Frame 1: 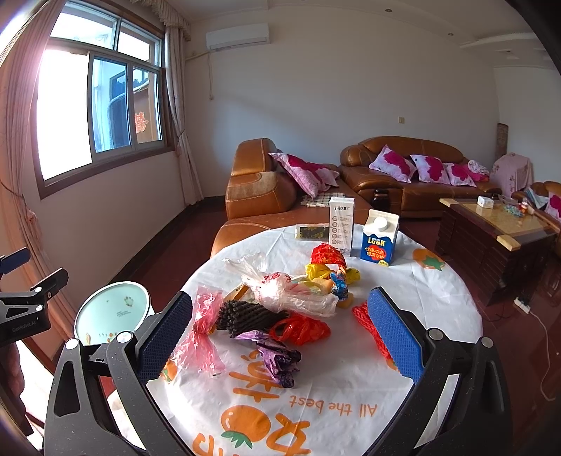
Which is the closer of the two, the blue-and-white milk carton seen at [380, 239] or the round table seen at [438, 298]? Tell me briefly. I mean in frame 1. Should be the round table.
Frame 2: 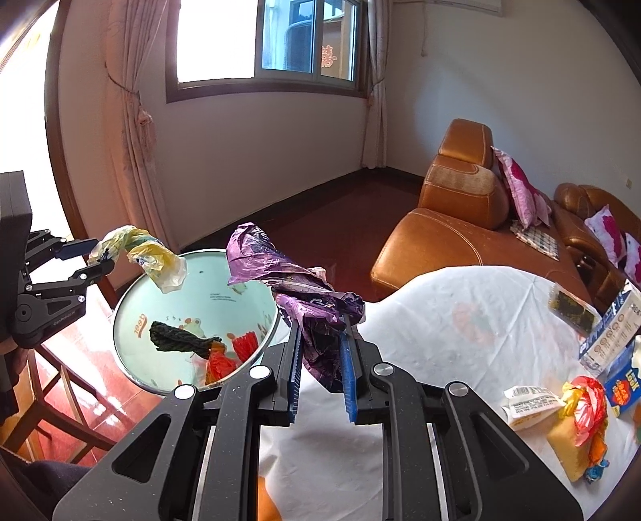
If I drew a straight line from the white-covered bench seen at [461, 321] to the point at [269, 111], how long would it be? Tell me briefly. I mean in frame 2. Best guess: 1.49 meters.
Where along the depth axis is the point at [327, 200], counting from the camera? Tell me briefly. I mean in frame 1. 1.54 meters.
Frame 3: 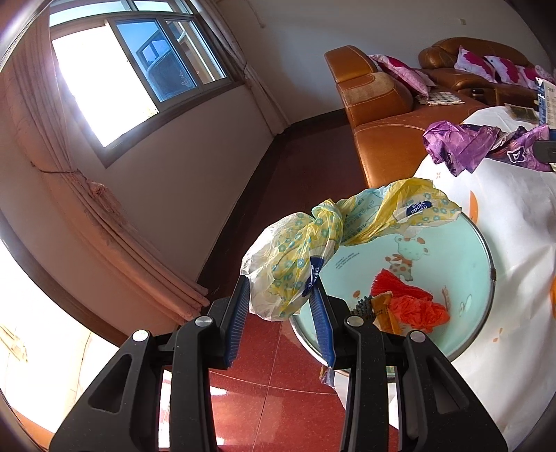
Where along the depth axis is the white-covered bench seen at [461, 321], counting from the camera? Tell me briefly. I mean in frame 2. Maybe 0.24 meters.
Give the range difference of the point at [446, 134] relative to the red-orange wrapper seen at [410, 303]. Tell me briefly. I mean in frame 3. About -0.11 meters.
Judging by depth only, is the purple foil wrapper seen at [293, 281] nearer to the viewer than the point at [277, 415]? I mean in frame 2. no
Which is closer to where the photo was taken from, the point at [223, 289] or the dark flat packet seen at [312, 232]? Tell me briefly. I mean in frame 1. Looks like the point at [223, 289].
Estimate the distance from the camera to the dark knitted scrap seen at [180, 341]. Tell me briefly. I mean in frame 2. Maybe 0.31 meters.
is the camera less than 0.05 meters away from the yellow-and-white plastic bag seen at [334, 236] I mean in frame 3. no
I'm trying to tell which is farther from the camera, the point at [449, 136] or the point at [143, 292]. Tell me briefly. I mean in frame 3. The point at [143, 292], by depth.
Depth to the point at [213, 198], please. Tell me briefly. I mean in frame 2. I'd say 1.24 meters.
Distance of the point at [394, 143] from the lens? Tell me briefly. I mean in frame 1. It's 2.32 meters away.
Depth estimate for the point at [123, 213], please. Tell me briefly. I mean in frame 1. The depth is 1.47 meters.
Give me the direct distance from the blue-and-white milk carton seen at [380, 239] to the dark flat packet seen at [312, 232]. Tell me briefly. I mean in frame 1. I'd say 0.19 meters.
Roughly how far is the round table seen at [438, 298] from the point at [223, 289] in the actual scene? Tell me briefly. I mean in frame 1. Approximately 0.42 meters.
